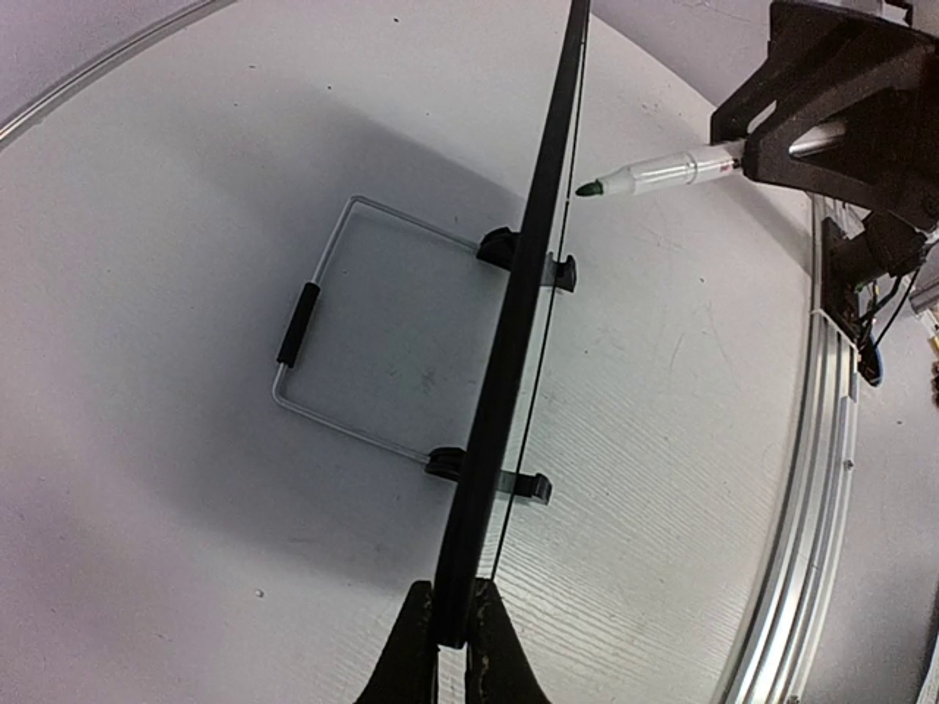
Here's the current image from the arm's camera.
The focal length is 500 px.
On which side, left or right, of the fingers is the marker? Answer: right
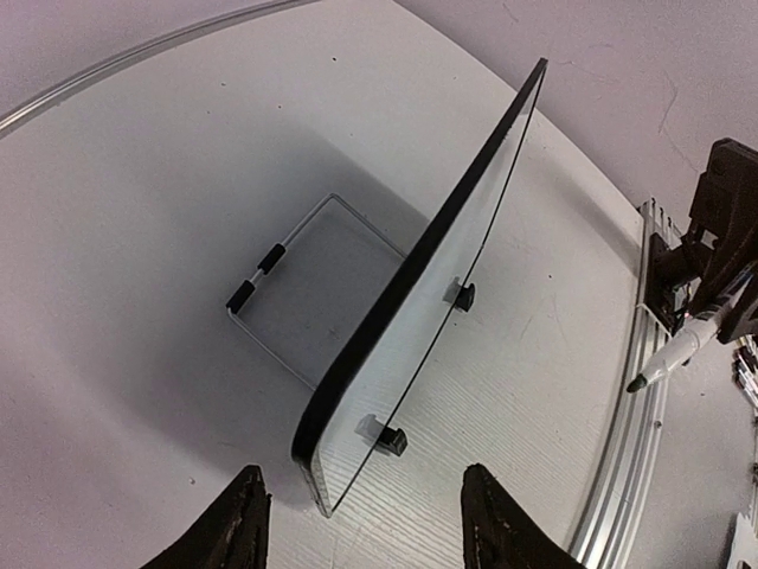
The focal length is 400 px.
On which side, left or right, of the fingers is the marker located at (x=699, y=331)? Answer: right
